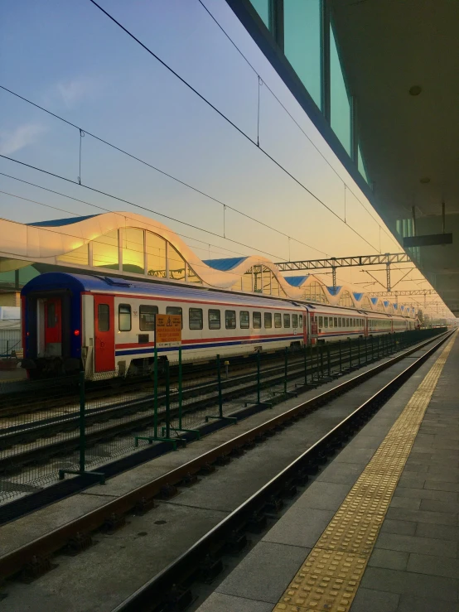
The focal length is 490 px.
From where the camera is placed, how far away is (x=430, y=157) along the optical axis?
1206 cm

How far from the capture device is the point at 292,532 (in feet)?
14.9

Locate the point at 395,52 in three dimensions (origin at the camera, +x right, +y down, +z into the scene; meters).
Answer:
(2.53, -3.86, 7.53)

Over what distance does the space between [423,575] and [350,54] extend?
7397mm

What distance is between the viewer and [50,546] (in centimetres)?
435

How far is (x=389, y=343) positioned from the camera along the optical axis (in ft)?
105

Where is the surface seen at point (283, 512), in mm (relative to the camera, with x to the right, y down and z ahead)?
(604, 2295, 5496)

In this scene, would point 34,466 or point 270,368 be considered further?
point 270,368

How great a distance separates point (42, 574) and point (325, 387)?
12.3 meters

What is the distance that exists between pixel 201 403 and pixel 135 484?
5.70 meters

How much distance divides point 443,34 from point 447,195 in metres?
9.47

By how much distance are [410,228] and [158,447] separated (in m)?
17.1

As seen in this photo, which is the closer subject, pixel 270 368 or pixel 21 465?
pixel 21 465

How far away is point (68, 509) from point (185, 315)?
37.5ft

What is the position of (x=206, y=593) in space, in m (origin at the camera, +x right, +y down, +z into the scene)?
(-0.17, 2.19, 3.77)

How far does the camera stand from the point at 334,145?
9.41m

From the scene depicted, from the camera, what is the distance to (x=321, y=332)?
31.3 meters

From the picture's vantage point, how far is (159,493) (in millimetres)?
5953

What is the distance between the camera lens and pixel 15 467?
675 cm

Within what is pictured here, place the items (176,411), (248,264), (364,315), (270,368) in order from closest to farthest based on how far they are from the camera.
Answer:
(176,411)
(270,368)
(364,315)
(248,264)

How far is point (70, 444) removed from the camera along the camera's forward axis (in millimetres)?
7973

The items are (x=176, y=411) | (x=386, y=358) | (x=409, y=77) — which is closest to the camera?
(x=409, y=77)

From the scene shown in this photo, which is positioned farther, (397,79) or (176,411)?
(176,411)
